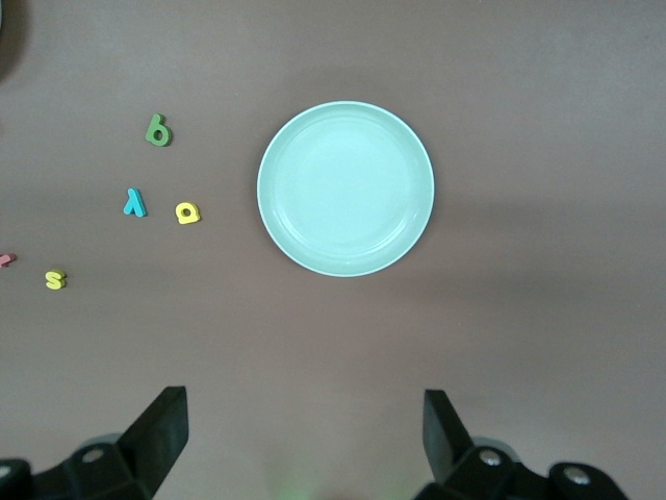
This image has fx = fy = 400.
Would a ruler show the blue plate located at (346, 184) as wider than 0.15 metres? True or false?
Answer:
true
